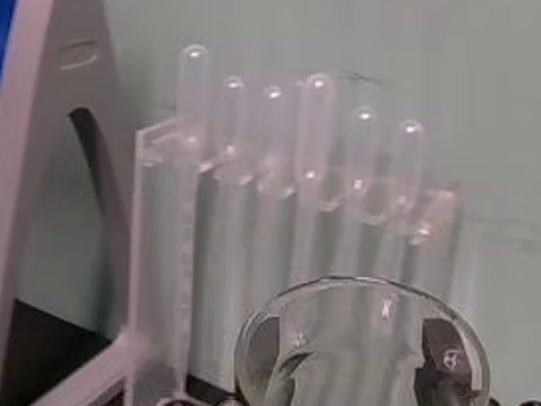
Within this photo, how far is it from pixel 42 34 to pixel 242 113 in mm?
100

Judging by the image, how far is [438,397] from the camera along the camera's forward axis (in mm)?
156

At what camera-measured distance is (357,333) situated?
0.536 ft

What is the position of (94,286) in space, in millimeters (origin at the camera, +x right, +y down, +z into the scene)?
(-119, 55, 548)

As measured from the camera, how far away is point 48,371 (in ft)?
1.693

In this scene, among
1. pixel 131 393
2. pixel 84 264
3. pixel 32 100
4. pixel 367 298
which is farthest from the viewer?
pixel 84 264

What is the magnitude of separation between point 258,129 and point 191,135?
3.9 centimetres

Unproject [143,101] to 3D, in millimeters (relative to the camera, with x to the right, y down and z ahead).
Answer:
(-77, -62, 476)

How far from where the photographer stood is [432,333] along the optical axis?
0.158m

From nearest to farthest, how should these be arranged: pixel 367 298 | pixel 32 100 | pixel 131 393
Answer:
pixel 367 298 < pixel 32 100 < pixel 131 393

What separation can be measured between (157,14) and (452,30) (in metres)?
0.178

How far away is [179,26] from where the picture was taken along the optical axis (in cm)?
44.4

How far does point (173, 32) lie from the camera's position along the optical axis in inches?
17.63

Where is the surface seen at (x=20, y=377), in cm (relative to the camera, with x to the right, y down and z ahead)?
(-15.5, 10.7, 51.2)

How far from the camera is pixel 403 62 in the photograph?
381mm

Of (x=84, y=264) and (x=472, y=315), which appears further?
(x=84, y=264)

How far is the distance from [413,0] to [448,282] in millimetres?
147

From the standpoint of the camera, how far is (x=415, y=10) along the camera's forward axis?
369 mm

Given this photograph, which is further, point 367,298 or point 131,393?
point 131,393

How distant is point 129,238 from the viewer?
46.8cm

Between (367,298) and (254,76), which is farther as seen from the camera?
(254,76)

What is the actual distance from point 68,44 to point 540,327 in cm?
27.0

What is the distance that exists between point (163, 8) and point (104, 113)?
78mm
